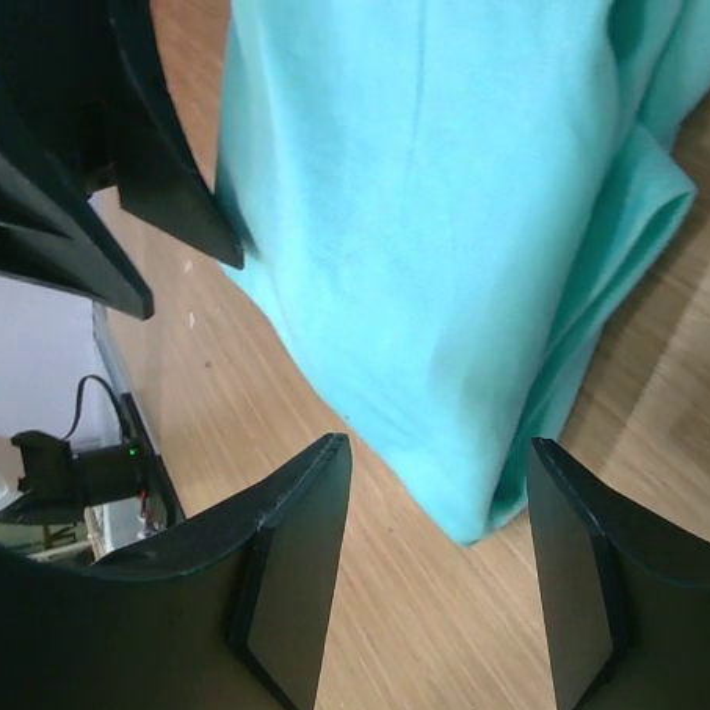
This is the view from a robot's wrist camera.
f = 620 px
> Along the gripper's pointing direction, would the cloth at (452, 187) lie beyond a 80 mm advance?
no
> How far to the left or right of where the gripper is pointing is the cloth?
Something like 4 mm right.
